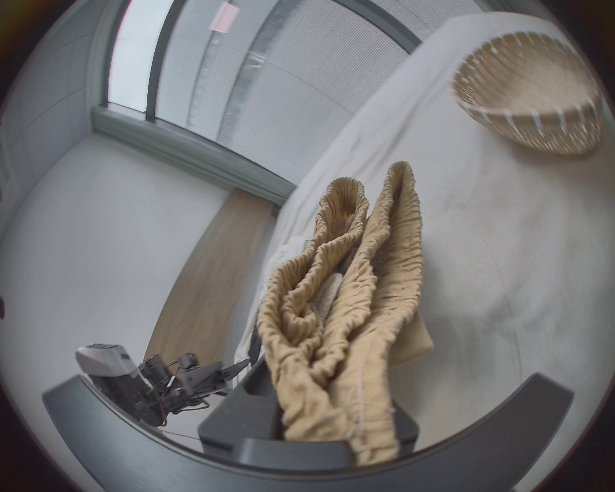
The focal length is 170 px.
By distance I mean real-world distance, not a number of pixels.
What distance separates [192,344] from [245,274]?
531 mm

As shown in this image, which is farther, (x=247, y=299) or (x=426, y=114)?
(x=247, y=299)

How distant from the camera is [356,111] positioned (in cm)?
82.0

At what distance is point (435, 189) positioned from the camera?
21.9 centimetres

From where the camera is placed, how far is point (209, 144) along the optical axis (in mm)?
1129

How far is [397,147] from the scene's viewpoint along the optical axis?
0.341 m

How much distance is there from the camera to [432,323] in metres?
0.158

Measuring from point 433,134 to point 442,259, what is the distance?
266mm

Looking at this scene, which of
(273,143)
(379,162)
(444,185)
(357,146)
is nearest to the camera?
(444,185)

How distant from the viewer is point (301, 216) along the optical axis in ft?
2.670

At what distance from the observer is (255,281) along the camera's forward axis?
1098 mm

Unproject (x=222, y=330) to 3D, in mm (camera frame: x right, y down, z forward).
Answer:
(-478, 472, 814)

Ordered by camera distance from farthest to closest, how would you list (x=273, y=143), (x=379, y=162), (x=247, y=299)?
(x=273, y=143) → (x=247, y=299) → (x=379, y=162)

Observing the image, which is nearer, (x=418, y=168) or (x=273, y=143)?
(x=418, y=168)

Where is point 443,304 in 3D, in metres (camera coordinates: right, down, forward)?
(0.164, 0.069, 0.157)

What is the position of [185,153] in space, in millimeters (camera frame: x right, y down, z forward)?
(-994, -766, 1059)

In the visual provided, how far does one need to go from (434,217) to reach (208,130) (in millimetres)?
1647

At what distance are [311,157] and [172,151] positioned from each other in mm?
1186

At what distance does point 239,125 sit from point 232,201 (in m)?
0.617

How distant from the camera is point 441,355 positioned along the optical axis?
0.130 m

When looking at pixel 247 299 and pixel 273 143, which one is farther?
pixel 273 143

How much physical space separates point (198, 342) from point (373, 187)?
1059mm

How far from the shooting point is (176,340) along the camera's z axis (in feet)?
2.190
